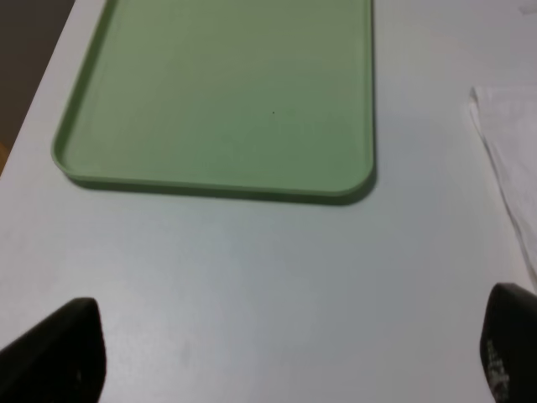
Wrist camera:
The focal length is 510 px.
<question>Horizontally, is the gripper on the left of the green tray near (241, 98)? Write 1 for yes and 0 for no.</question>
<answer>0</answer>
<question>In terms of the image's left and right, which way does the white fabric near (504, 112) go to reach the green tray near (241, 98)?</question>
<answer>left</answer>
